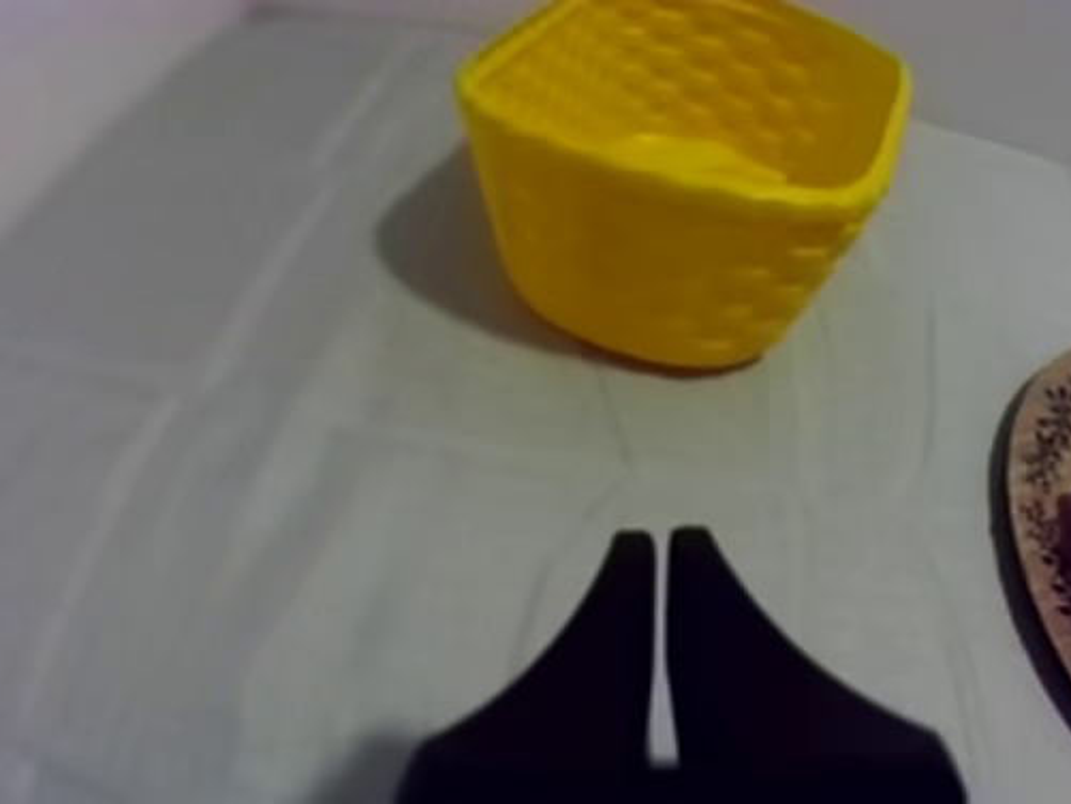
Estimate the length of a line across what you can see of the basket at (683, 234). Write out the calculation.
True size ≈ 17.6 cm
Opposite edges: (479, 186), (888, 186)
Size in pixels = 888 − 479 = 409 px
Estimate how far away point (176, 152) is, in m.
0.46
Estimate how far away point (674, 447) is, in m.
0.36
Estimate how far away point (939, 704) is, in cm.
29.0
